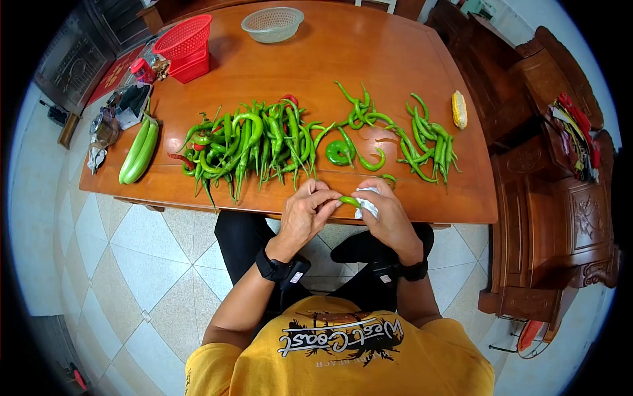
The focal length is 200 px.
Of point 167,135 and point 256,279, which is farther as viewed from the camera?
point 167,135

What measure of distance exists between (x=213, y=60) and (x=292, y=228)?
545 millimetres

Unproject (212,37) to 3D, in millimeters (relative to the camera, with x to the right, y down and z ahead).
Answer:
(-399, -604, 502)

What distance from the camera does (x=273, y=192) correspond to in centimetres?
36.5

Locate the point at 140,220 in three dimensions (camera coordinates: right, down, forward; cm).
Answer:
(-103.3, 13.1, 83.5)

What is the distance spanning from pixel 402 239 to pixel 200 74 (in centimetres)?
63.0

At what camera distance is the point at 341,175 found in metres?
0.381

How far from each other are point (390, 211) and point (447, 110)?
40.6 centimetres

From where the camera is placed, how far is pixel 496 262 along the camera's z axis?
2.824ft

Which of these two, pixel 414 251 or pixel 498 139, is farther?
pixel 498 139

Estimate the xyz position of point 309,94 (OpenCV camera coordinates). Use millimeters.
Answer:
(-20, -232, 415)

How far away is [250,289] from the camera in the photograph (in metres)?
0.290

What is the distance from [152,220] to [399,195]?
3.870ft

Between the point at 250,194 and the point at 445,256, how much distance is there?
3.594 ft

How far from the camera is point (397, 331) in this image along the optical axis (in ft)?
0.731

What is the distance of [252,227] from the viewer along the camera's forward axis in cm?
46.5

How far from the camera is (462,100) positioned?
42.9cm

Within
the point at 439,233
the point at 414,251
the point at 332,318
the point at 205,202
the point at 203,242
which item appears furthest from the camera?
the point at 439,233

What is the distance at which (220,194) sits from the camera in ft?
1.178

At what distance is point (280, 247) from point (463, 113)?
0.558m

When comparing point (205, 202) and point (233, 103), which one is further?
point (233, 103)

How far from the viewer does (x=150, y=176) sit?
1.188ft

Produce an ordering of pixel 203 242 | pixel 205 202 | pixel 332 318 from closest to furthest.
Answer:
pixel 332 318
pixel 205 202
pixel 203 242
